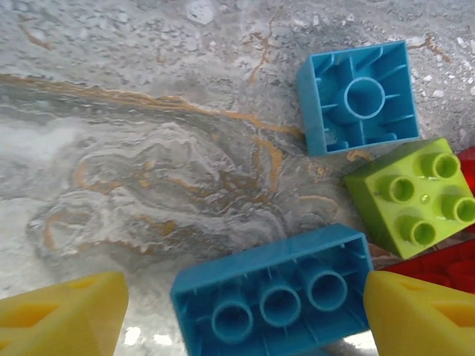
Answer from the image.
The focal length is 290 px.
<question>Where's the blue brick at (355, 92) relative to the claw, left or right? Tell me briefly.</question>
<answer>The blue brick at (355, 92)? right.</answer>
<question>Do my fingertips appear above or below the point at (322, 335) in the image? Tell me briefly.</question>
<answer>The fingertips appear above the point at (322, 335) in the image.</answer>
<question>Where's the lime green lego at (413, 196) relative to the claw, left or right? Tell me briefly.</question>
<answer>The lime green lego at (413, 196)? right.</answer>
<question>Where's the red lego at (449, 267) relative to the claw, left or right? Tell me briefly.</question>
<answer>The red lego at (449, 267)? right.</answer>
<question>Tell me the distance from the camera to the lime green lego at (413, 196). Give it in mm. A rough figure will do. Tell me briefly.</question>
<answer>94 mm.</answer>
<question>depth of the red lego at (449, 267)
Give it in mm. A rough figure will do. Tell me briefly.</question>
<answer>Depth: 105 mm.</answer>
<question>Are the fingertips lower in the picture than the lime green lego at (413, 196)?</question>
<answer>Yes.</answer>
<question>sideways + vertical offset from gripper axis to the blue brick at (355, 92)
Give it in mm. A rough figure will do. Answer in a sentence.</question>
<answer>The sideways and vertical offset from the gripper's axis to the blue brick at (355, 92) is 37 mm to the right and 56 mm up.</answer>
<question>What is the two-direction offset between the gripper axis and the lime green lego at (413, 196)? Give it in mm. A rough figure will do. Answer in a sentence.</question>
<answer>You'd move 54 mm to the right and 26 mm up.</answer>
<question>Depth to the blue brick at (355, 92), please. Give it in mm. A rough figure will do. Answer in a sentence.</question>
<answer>It's roughly 98 mm from the lens.</answer>
